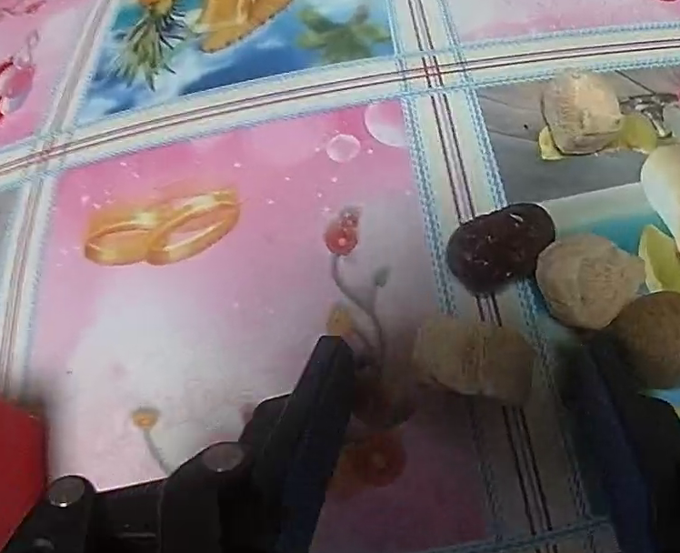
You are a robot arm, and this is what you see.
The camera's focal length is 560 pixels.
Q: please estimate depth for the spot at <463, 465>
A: Maybe 5in.
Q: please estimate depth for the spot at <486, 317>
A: Maybe 5in.
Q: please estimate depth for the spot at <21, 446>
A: Maybe 5in.
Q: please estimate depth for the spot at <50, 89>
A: Maybe 8in.
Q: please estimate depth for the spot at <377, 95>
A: Maybe 7in.
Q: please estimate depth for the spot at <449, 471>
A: Maybe 5in.
